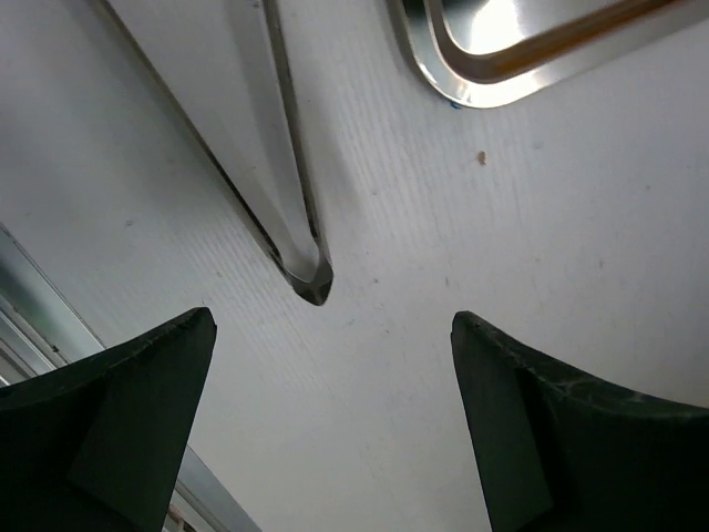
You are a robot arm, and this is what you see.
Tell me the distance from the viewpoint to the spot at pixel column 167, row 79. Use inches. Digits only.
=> 6.7
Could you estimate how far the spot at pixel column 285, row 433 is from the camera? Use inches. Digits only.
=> 10.5
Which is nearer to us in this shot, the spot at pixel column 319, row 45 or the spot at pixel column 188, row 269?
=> spot at pixel column 319, row 45
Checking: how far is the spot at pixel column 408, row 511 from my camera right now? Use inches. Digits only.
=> 12.8
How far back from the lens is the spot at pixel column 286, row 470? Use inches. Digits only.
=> 11.1
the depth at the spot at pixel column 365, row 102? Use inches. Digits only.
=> 7.4
